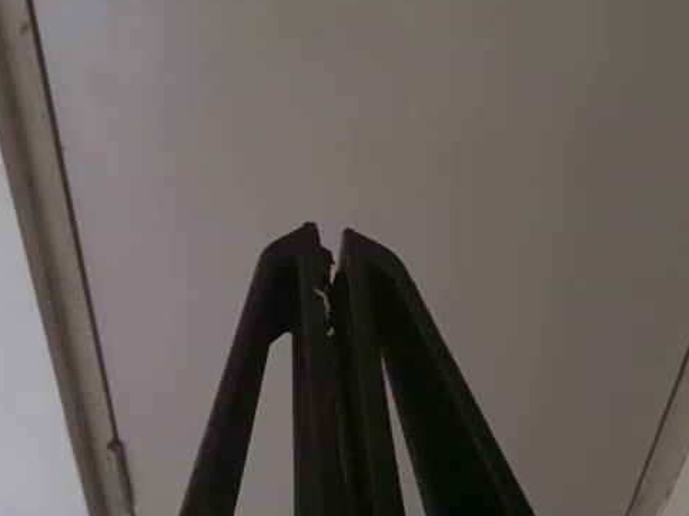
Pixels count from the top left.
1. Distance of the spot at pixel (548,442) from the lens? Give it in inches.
33.8 in
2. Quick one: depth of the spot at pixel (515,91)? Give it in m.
0.646 m
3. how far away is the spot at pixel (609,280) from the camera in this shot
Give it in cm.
74.3 cm
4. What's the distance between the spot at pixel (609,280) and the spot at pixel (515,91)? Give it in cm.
18.5 cm
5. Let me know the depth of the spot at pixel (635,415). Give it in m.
0.834 m
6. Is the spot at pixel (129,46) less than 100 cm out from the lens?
yes
